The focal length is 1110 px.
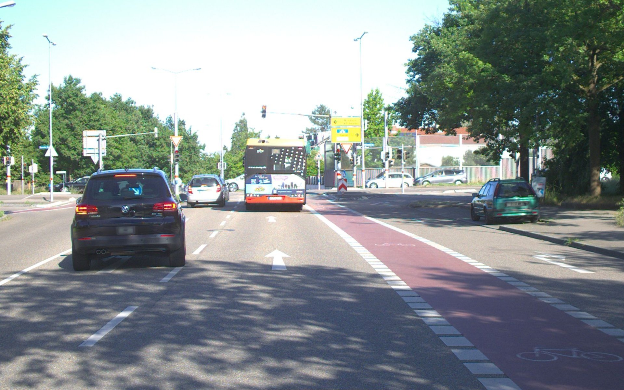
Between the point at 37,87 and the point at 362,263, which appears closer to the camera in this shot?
the point at 362,263

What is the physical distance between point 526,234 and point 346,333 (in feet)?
65.3

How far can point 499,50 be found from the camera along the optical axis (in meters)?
39.9

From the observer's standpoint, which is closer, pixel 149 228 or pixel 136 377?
pixel 136 377

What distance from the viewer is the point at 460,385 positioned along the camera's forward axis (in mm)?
8314

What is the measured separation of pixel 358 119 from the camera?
242 ft

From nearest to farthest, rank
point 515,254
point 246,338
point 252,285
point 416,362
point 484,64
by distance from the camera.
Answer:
point 416,362 < point 246,338 < point 252,285 < point 515,254 < point 484,64

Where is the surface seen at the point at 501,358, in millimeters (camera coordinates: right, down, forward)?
(1656, 1437, 9603)

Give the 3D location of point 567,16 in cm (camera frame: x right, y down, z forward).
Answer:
(903, -609, 3911)

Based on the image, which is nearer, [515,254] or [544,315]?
[544,315]

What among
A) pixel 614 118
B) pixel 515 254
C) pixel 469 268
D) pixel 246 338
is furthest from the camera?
pixel 614 118

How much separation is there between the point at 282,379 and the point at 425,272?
9583 mm

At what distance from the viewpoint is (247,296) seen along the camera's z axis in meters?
14.3

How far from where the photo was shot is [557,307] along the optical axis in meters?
13.4

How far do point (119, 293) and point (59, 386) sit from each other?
21.5 ft

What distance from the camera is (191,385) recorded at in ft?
27.0

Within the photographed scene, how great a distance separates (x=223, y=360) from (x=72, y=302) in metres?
5.03

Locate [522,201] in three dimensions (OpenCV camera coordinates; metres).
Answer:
(6.68, 0.32, 34.92)

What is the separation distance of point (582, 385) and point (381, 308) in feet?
15.8

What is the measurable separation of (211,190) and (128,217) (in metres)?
36.1

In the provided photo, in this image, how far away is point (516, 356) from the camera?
9801mm

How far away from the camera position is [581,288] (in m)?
15.6

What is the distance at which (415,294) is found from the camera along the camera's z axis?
48.1 ft
